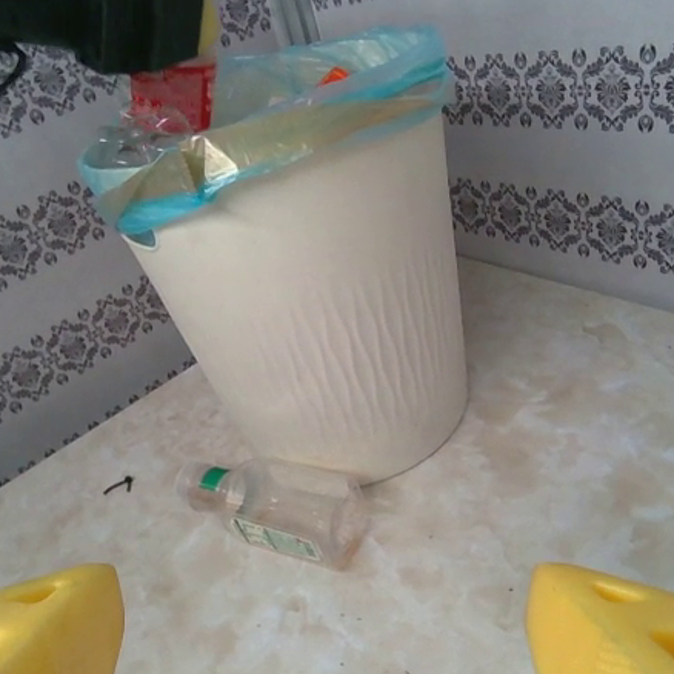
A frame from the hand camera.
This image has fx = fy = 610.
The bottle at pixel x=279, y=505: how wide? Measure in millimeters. Approx. 68 mm
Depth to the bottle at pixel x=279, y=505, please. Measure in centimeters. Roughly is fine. Approx. 46 cm
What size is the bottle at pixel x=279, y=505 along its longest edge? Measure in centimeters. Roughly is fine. Approx. 16 cm
